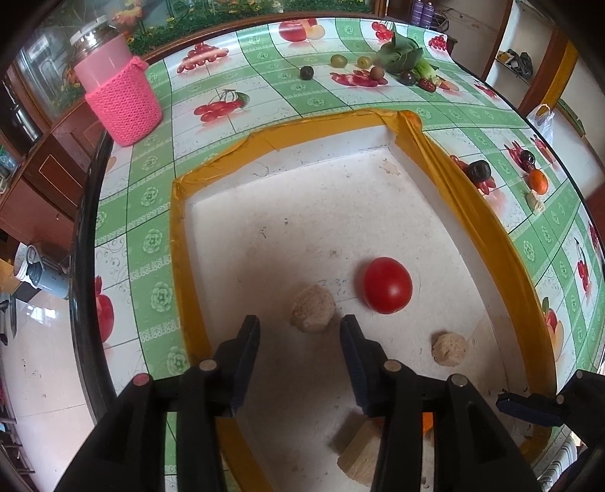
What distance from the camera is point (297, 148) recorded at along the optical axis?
15.8 centimetres

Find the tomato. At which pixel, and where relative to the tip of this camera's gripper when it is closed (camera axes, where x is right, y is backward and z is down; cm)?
(386, 284), offset (4.6, 1.4, -2.2)

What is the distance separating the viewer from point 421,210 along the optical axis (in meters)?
0.160

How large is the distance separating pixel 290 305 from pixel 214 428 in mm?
90

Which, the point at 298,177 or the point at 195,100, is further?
the point at 195,100

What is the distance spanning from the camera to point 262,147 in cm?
14.6

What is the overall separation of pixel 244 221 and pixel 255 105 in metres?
0.160

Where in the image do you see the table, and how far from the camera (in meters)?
(265, 86), 0.239 meters

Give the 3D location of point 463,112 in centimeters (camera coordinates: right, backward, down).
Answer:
(24.5, -22.8, -22.0)

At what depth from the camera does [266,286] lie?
0.142m

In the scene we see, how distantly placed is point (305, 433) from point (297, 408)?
17mm

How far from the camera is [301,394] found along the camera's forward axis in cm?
11.8

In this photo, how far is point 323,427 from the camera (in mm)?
110

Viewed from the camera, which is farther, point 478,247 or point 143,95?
point 143,95

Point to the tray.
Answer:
(473, 223)

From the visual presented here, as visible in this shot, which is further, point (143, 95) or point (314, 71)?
point (314, 71)

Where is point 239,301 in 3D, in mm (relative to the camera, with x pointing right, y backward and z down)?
(-37, -139, 25)

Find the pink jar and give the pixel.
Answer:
(120, 102)

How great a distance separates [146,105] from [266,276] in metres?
0.257

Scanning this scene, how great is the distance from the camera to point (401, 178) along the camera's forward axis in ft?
0.562

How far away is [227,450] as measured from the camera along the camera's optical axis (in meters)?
0.077
